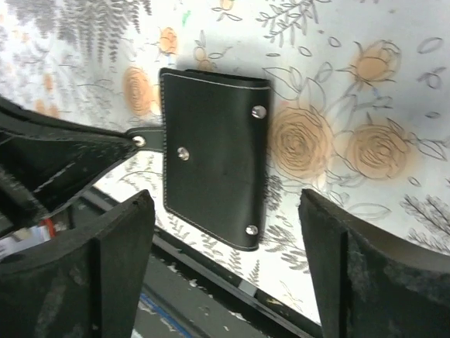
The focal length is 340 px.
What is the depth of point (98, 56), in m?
0.294
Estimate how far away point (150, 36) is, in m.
0.240
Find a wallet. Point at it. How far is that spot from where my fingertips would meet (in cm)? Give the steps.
Where the fingertips would meet: pixel (226, 197), depth ≈ 14.9 cm
Wallet: pixel (207, 138), depth ≈ 20.4 cm
Ahead = object depth - fingertip depth = 20.4 - 14.9 = 5.5 cm
Right of the fingertips ≈ -1.2 cm
Down from the fingertips ≈ -2.9 cm
Distance = sqrt(ahead^2 + right^2 + down^2) = sqrt(5.5^2 + (-1.2)^2 + (-2.9)^2) = 6.3 cm
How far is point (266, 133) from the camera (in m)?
0.185
